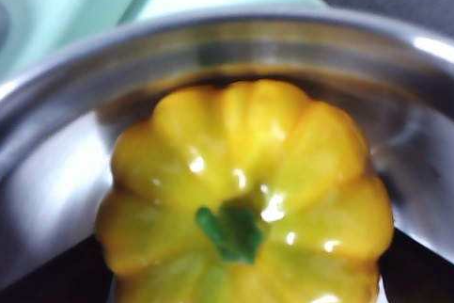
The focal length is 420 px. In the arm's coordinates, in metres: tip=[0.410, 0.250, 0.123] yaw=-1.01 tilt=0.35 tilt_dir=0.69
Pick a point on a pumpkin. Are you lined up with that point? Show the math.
Pumpkin: pixel (242, 224)
Spot straight below the gripper: (248, 238)
Error right in the image ≈ 0.000 m
Error up in the image ≈ 0.013 m
Image right, in the arm's axes = (cos(yaw), sin(yaw)) = (cos(-1.01), sin(-1.01)) = (0.532, -0.847)
Image up, in the arm's axes = (-sin(yaw), cos(yaw)) = (0.847, 0.532)
Move = error right × image right + error up × image up = 0.000 × (0.532, -0.847) + 0.013 × (0.847, 0.532) = (0.011, 0.007) m
New position = tip + move = (0.410, 0.250) + (0.011, 0.007) = (0.421, 0.257) m
Distance to move = √(0.011² + 0.007²) = 0.013 m
Lined up (within 0.02 m)? 0.013 < 0.02, so yes
